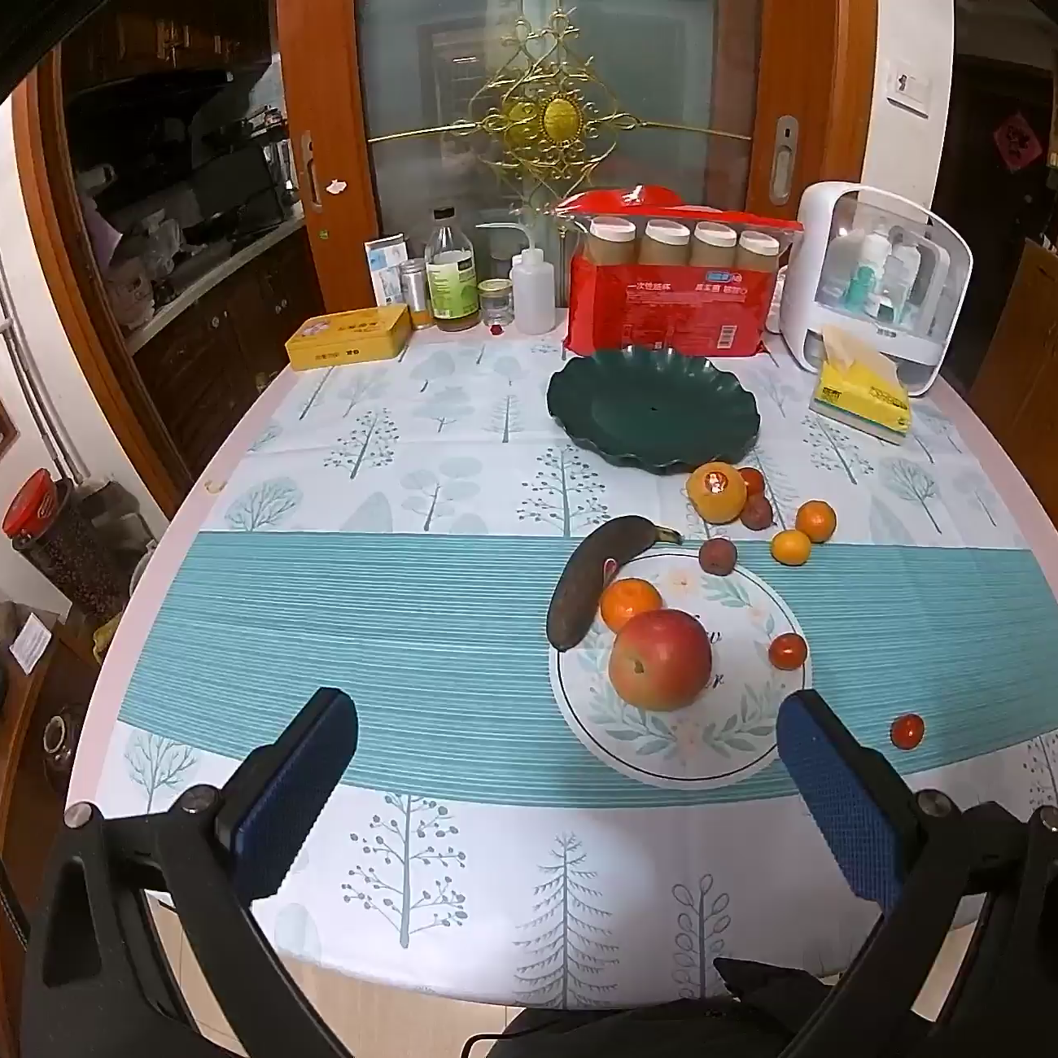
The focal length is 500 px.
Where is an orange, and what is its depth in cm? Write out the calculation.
Position in the image: (629, 596)
Edge pixels: (600, 614), (653, 586)
Size in the image = √((653 − 600)² + (614 − 586)²) = 60 px
Actual size ≈ 4.4 cm
Distance = focal length × actual size / size in the image = 500 × 4.4 / 60 = 36.7 cm
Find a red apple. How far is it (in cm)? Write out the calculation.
Position in the image: (661, 659)
Edge pixels: (649, 709), (674, 609)
Size in the image = √((674 − 649)² + (709 − 609)²) = 103 px
Actual size ≈ 6.6 cm
Distance = focal length × actual size / size in the image = 500 × 6.6 / 103 = 32.0 cm
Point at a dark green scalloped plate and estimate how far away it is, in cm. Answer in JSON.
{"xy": [652, 409], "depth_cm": 55.9}
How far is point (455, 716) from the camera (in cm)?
33.5
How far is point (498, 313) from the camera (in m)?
0.708
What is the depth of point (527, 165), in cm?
60.3
